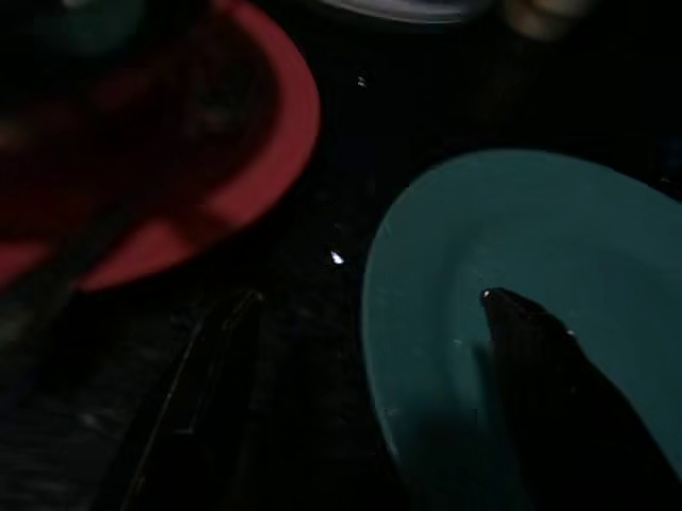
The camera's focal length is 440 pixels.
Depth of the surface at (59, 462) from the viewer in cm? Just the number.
11.6
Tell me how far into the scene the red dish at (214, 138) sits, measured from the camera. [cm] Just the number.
17.7
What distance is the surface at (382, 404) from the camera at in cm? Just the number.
13.3
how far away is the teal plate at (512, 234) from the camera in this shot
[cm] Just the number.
19.8
